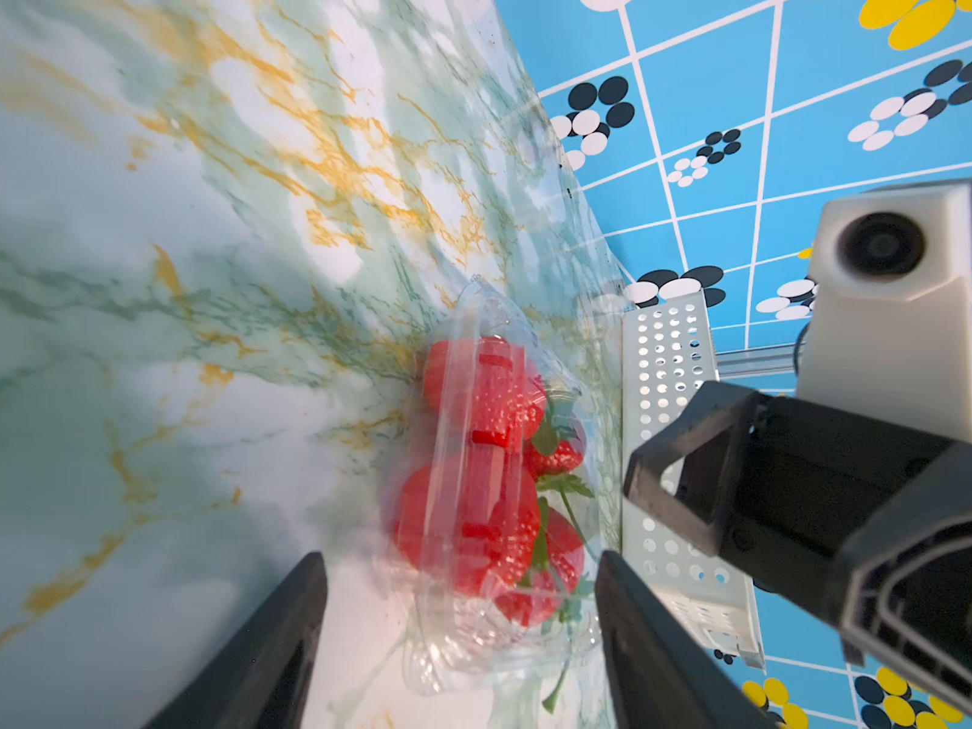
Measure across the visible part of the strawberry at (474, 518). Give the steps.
Actual size: about 4.4 cm
Opposite edges: (400, 501), (536, 533)
Size in pixels = sqrt((536 - 400)^2 + (533 - 501)^2) = 140 px
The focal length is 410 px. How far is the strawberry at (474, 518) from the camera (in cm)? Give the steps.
Distance from the camera = focal length * actual size / size in pixels = 410 * 4.4 / 140 = 12.9 cm
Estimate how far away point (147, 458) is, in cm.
7.7
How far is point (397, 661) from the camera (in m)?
0.12
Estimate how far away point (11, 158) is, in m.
0.07
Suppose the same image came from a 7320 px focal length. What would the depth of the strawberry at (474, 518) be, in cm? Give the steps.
Distance from the camera = focal length * actual size / size in pixels = 7320 * 4.4 / 140 = 230.1 cm
